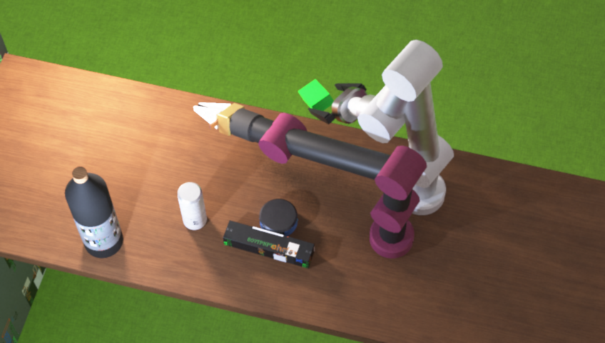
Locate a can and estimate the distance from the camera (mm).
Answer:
(192, 206), 2595 mm

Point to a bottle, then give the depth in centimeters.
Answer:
(93, 214), 248.6 centimeters

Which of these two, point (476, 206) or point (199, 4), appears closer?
point (476, 206)

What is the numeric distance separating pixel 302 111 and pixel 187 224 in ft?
4.036

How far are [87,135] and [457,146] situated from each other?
1.373 m

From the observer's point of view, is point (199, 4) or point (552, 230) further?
point (199, 4)

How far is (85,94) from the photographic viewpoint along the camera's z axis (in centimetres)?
287.6

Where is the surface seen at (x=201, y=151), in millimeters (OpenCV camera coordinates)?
(-234, -45, 2796)

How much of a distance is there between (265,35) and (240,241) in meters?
1.474

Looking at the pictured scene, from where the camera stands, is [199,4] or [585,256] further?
[199,4]

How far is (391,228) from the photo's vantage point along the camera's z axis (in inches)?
100.02

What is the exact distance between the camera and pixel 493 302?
2.607 meters

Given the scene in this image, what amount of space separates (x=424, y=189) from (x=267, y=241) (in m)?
0.363

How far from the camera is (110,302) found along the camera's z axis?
3.535m

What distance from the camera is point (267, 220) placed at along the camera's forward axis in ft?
8.759

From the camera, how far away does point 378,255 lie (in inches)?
104.89

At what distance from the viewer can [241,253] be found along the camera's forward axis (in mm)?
2670

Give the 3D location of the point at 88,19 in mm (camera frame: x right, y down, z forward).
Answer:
(-713, -506, 4026)

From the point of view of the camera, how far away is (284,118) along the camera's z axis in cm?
257.4
